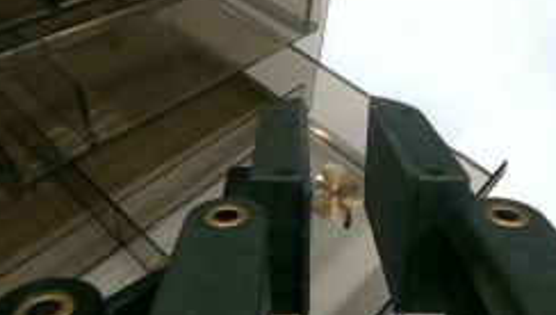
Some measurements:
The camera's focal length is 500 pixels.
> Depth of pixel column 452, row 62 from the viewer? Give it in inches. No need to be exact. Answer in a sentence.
Looking through the camera, pixel column 452, row 62 is about 9 inches away.
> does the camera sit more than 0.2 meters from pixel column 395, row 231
No.
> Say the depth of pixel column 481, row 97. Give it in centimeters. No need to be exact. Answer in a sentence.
Relative to the camera, pixel column 481, row 97 sits at a depth of 20 centimeters.
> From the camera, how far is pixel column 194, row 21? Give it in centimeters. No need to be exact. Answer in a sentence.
From the viewpoint of this photo, pixel column 194, row 21 is 11 centimeters away.
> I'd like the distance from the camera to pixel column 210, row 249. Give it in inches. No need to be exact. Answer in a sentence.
The distance from the camera to pixel column 210, row 249 is 3 inches.
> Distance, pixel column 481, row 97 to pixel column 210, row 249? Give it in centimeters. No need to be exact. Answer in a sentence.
The actual distance between pixel column 481, row 97 and pixel column 210, row 249 is close to 17 centimeters.
